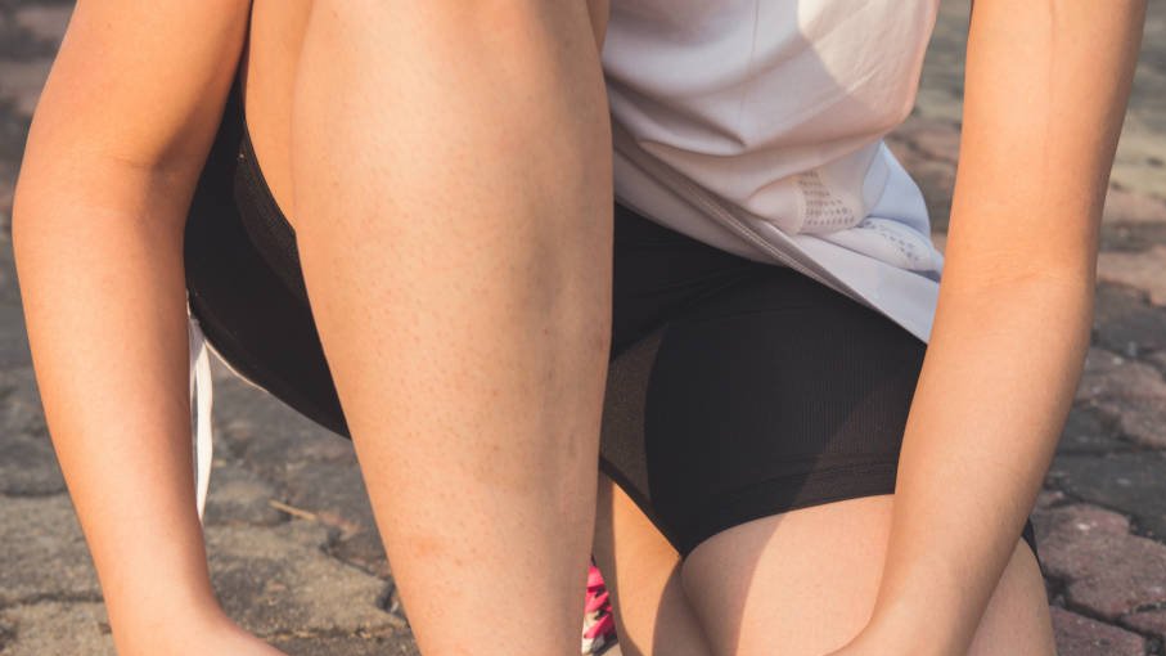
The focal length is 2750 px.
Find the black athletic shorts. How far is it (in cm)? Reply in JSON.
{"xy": [678, 360], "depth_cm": 126.1}
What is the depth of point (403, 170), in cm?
101.3
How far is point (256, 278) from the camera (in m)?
1.24
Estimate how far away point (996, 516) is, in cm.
112.2
